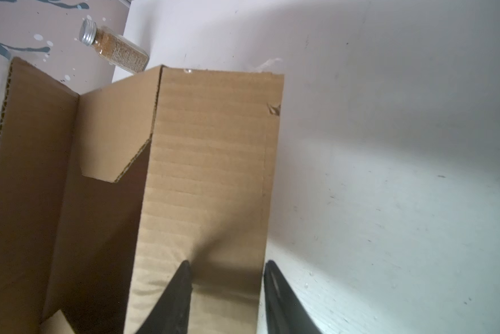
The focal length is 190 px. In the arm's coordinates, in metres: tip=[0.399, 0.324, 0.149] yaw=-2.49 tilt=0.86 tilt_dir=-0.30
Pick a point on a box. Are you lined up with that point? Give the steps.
Box: pixel (187, 123)
Going straight down, the gripper lands at: (226, 269)
Offset right in the picture: about -0.011 m
Offset up in the picture: about 0.068 m
Picture right, in the arm's axes = (cos(yaw), sin(yaw)) = (cos(-2.49), sin(-2.49)) = (-0.795, -0.606)
Picture up, in the arm's axes = (-sin(yaw), cos(yaw)) = (0.606, -0.795)
Move = offset right * picture right + offset up * picture up = -0.011 * (-0.795, -0.606) + 0.068 * (0.606, -0.795) = (0.050, -0.047) m
New position = tip + move = (0.399, 0.324) + (0.050, -0.047) = (0.449, 0.277) m
Length of the move = sqrt(0.050^2 + (-0.047)^2) = 0.069 m
Lined up (within 0.02 m)? 0.069 >= 0.02, so no
